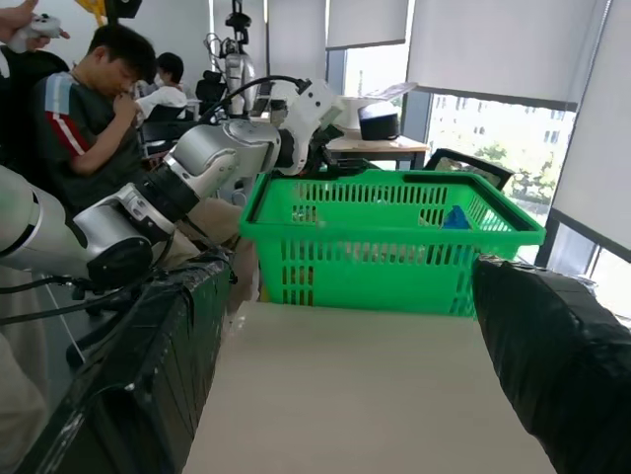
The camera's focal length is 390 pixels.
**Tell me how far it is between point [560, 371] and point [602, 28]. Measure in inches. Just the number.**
47.2

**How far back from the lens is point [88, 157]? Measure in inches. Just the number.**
43.0

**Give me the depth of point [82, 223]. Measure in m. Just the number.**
0.360

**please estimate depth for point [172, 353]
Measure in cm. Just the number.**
6.3

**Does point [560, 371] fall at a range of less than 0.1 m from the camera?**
yes

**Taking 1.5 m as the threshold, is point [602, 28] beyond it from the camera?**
no

